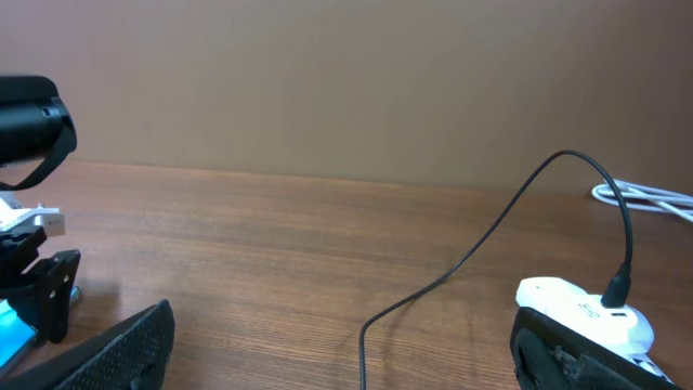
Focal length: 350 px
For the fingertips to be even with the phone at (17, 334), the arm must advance 5.7 in.
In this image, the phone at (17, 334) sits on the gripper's left.
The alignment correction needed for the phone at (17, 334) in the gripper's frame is 10.9 in left and 6.3 in down.
